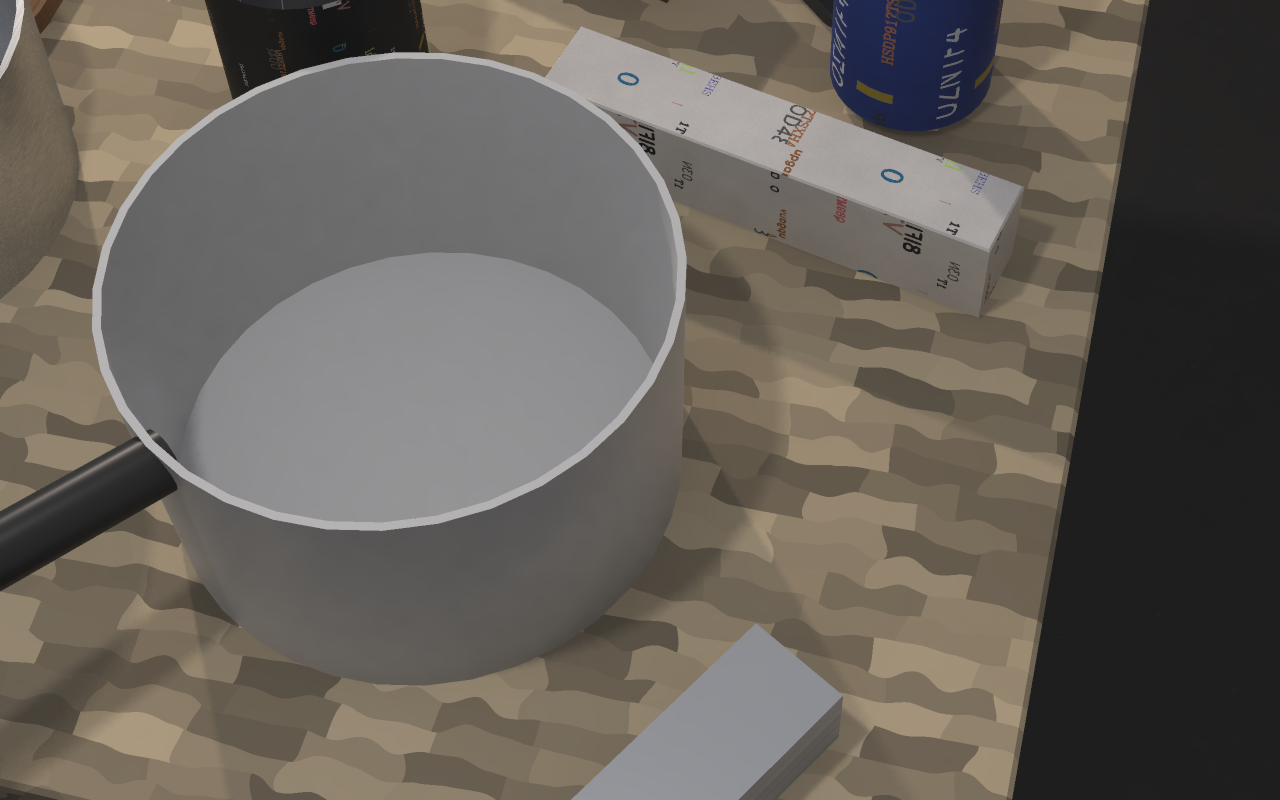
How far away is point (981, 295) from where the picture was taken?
2.736 feet

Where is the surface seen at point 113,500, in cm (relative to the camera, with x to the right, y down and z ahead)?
(-16.6, 3.2, 67.9)

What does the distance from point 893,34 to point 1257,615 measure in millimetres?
1007

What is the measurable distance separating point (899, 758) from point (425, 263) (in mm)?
278

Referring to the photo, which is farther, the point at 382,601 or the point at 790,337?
the point at 790,337

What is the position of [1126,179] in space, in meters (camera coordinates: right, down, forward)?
(0.445, -0.202, 1.970)

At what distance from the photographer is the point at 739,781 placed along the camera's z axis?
707mm

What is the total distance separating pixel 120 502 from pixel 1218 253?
4.670 ft

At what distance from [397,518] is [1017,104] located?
0.32 meters

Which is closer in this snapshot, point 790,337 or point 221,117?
point 221,117

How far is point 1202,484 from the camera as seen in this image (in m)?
1.79

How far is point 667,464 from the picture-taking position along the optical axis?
761 millimetres

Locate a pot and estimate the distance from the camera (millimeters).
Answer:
(391,367), 837 millimeters

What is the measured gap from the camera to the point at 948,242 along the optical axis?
81.8 cm

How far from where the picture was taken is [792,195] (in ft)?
2.76

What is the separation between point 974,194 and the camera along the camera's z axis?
0.83 m

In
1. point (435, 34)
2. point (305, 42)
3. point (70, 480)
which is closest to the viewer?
point (70, 480)

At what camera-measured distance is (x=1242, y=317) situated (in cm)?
188.1
